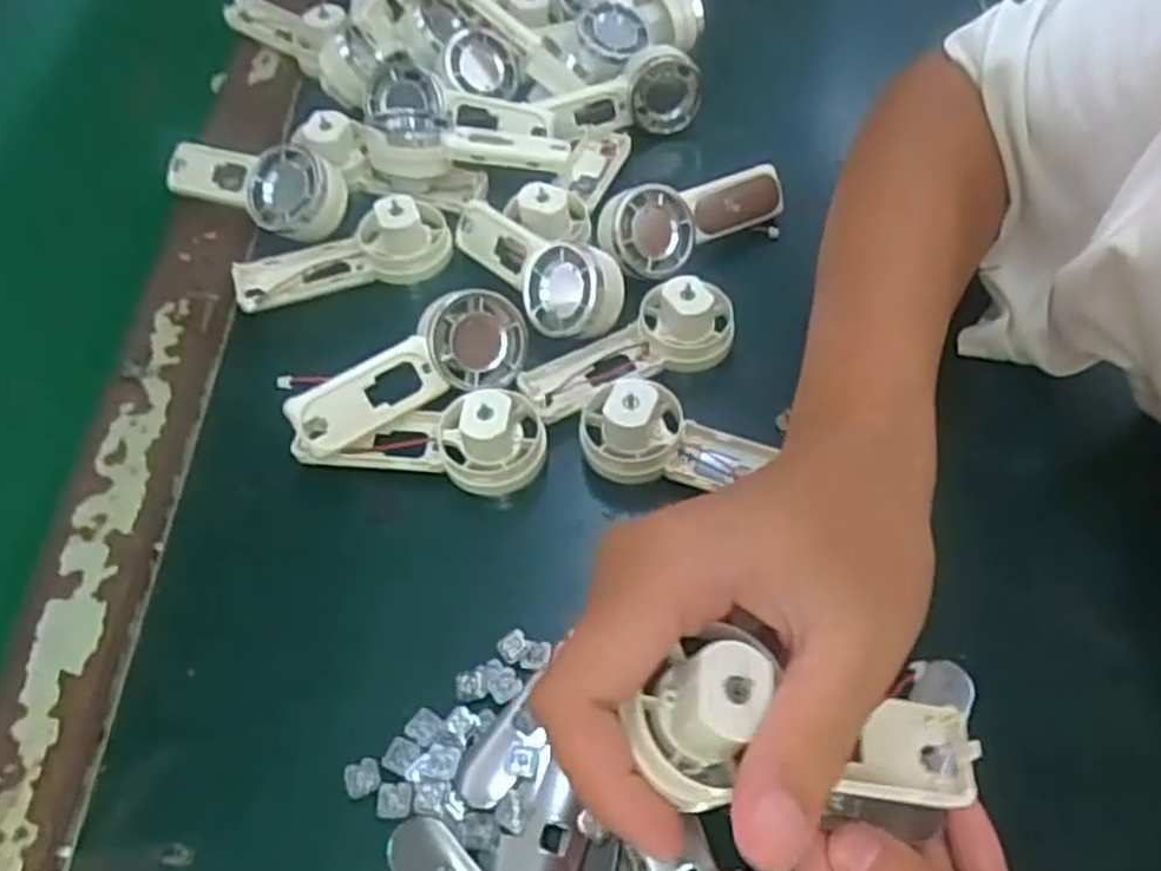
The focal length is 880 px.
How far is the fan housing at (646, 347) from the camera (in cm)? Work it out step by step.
Edges: (531, 401), (732, 301)
Actual size ≈ 9.0 cm
Apparent size = √((732 − 531)² + (401 − 301)²) = 225 px
Distance = focal length × actual size / apparent size = 880 × 9.0 / 225 = 35.2 cm
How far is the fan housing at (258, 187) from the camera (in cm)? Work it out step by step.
Edges: (177, 145), (345, 214)
Actual size ≈ 8.4 cm
Apparent size = √((345 − 177)² + (214 − 145)²) = 182 px
Distance = focal length × actual size / apparent size = 880 × 8.4 / 182 = 40.6 cm
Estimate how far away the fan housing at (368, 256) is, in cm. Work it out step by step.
Edges: (231, 270), (450, 230)
Actual size ≈ 9.8 cm
Apparent size = √((450 − 231)² + (270 − 230)²) = 223 px
Distance = focal length × actual size / apparent size = 880 × 9.8 / 223 = 38.7 cm
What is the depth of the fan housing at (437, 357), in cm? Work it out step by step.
Edges: (292, 428), (524, 318)
Actual size ≈ 9.9 cm
Apparent size = √((524 − 292)² + (428 − 318)²) = 257 px
Distance = focal length × actual size / apparent size = 880 × 9.9 / 257 = 33.9 cm
